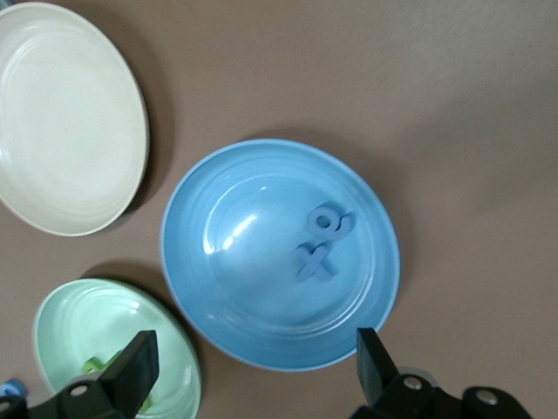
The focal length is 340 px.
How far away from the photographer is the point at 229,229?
29.7 cm

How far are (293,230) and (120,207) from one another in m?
0.157

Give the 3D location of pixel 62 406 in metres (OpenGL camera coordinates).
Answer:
(-0.063, -0.056, -0.096)

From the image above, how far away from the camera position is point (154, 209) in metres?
0.318

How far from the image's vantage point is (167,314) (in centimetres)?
32.5

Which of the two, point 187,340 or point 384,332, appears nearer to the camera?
point 384,332

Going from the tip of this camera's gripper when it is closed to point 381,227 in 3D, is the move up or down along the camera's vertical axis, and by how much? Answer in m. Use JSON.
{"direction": "up", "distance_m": 0.048}

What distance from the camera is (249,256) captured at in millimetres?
299

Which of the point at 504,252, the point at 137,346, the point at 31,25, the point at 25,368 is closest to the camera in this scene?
the point at 137,346

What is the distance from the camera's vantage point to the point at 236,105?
10.80 inches

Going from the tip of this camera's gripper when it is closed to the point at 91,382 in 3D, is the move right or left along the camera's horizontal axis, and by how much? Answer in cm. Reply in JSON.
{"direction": "left", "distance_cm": 5.0}

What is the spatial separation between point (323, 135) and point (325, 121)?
11 millimetres

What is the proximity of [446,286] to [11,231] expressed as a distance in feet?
1.469

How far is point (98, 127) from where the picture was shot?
0.308 m

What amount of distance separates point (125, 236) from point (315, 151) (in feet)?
0.699

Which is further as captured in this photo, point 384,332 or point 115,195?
point 115,195

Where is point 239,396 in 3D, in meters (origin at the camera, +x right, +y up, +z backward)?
(-0.043, -0.192, -0.347)

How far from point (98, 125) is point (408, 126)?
0.879 feet

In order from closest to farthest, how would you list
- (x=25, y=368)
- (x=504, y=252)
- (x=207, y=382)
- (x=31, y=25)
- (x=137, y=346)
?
(x=137, y=346) → (x=504, y=252) → (x=31, y=25) → (x=207, y=382) → (x=25, y=368)

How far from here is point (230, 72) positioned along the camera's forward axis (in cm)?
26.9

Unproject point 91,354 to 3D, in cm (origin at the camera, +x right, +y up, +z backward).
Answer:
(-21.8, -16.5, -38.4)

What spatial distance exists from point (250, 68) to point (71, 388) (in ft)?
0.772

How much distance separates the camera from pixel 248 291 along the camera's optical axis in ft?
1.007

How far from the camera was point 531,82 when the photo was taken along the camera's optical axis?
0.221 m

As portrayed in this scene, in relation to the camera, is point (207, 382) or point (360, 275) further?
point (207, 382)

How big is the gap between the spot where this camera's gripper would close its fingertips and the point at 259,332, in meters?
0.153

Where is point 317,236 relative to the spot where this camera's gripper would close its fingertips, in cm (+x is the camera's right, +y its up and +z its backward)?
(4.1, 3.8, -11.5)
